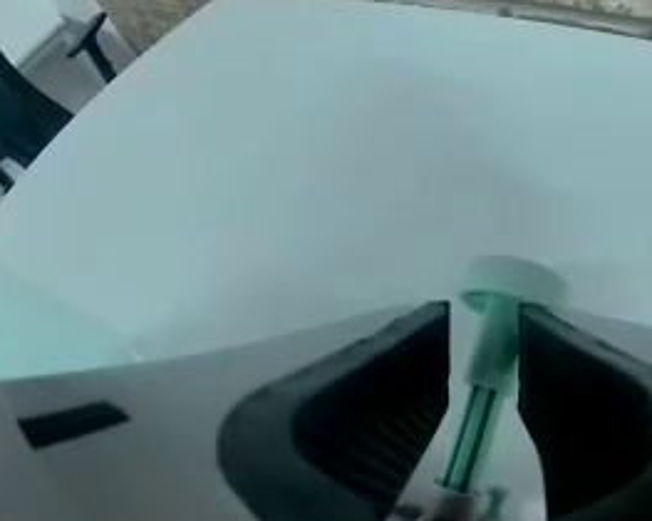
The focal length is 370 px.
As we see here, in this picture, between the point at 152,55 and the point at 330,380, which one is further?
the point at 152,55

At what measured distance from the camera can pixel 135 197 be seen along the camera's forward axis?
12.78 inches

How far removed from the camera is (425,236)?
0.187 meters

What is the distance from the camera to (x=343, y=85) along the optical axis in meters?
0.266

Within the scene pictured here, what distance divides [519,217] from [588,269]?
4.2 centimetres

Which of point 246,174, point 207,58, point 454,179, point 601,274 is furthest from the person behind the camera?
point 207,58

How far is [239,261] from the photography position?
23.9cm

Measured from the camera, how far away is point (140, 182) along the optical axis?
33.2 cm

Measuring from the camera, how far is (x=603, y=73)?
0.160m

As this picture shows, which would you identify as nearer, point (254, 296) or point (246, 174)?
point (254, 296)

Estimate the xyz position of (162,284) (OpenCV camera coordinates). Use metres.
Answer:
(-0.106, 0.018, 0.264)

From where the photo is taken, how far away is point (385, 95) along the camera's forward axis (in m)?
0.240

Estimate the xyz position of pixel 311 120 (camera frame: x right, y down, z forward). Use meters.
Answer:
(-0.014, -0.096, 0.263)

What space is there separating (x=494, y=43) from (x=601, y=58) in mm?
79

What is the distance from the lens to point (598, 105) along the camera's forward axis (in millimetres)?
157

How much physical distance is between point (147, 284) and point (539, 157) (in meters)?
0.258

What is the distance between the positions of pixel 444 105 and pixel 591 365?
18.5cm

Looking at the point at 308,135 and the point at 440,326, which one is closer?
the point at 440,326

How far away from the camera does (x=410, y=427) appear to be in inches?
4.13

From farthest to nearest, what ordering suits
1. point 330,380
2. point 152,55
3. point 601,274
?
point 152,55, point 601,274, point 330,380

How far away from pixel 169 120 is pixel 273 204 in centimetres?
19.6

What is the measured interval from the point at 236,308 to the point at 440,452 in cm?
12.8

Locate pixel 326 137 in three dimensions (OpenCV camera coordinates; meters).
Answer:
(-0.003, -0.079, 0.247)
